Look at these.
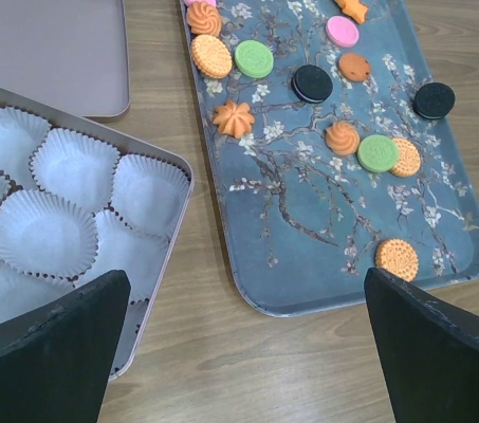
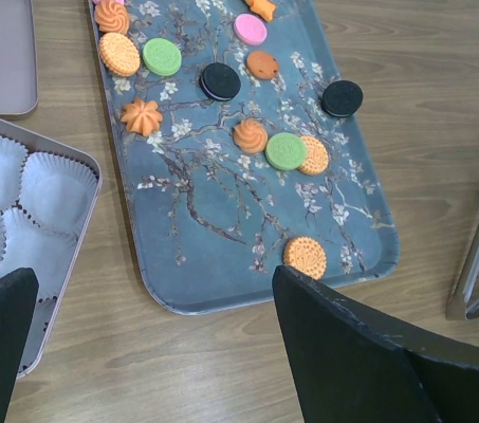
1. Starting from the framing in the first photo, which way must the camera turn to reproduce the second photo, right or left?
Right.
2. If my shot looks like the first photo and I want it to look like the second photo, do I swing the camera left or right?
Right.
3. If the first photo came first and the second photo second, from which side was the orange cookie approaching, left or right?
Right.
